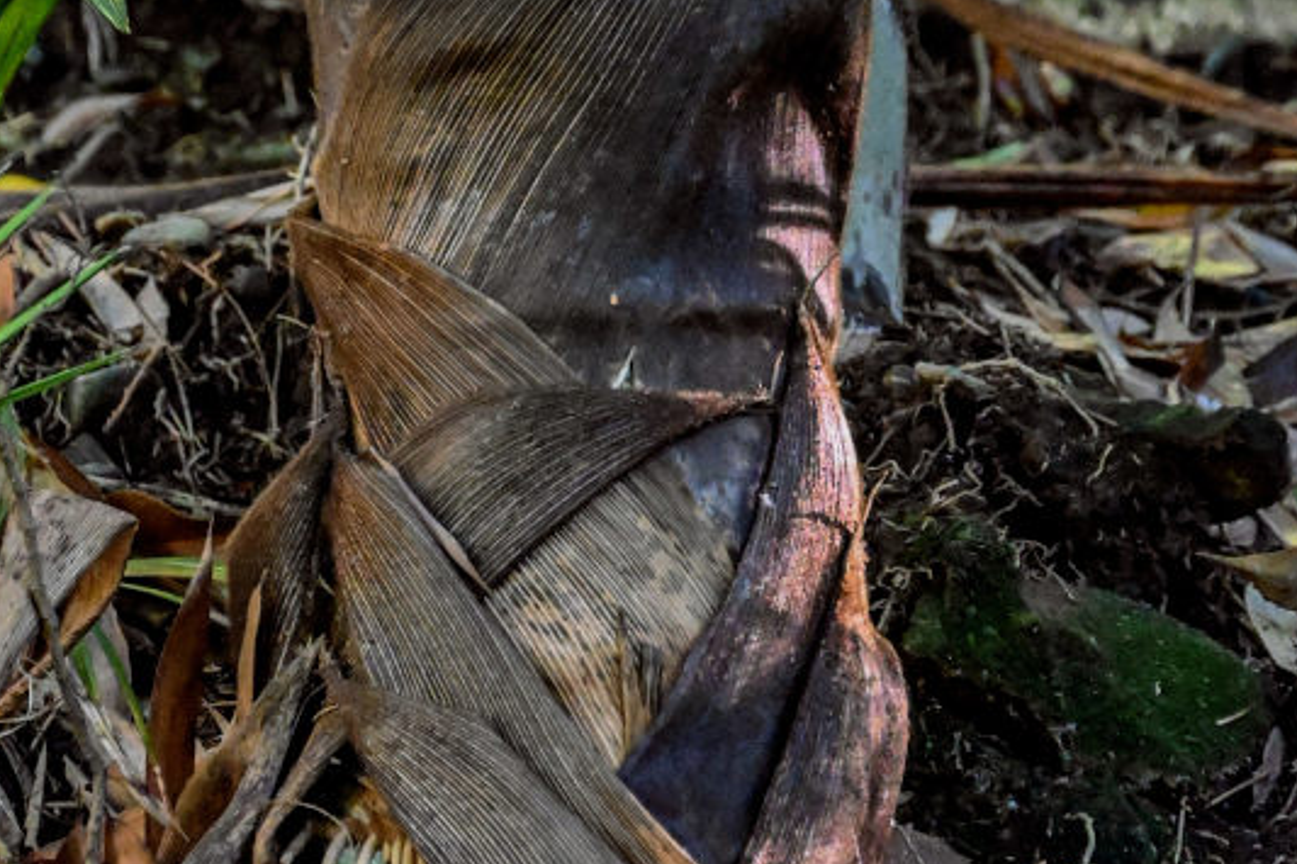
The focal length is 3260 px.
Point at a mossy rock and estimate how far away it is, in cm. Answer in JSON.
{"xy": [1084, 663], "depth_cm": 109.7}
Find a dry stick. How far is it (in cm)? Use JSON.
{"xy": [1127, 186], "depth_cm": 137.3}
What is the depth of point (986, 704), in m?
1.095
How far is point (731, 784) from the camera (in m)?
0.885
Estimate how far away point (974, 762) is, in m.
1.084
